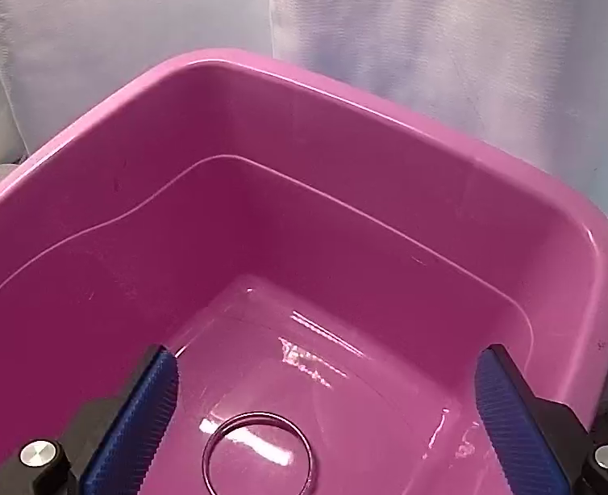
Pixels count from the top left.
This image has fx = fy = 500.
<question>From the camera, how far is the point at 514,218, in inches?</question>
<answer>I'd say 7.7 in.</answer>
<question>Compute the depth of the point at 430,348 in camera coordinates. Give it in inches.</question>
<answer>About 11.6 in from the camera.</answer>
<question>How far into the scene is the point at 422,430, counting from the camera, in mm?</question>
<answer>Close to 306 mm.</answer>
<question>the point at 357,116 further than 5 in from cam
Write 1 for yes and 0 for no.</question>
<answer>1</answer>
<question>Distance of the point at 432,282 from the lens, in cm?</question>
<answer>Looks like 25.5 cm.</answer>
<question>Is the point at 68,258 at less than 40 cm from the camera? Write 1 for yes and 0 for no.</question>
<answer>1</answer>
